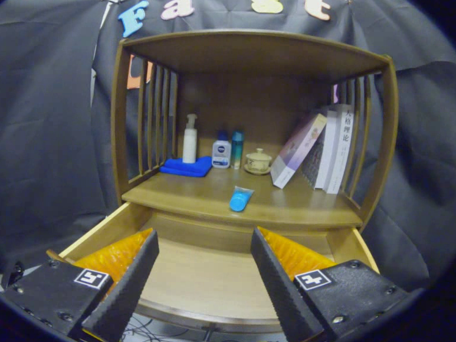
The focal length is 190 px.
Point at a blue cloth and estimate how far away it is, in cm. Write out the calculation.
Pixel: (189, 170)
Edges: (161, 166), (211, 166)
Size in pixels = 211 − 161 = 50 px
True size ≈ 15.1 cm
Distance from the camera = focal length × true size / size in pixels = 190 × 15.1 / 50 = 57.4 cm
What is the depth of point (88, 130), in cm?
100.8
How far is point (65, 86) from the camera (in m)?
0.783
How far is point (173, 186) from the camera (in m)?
0.452
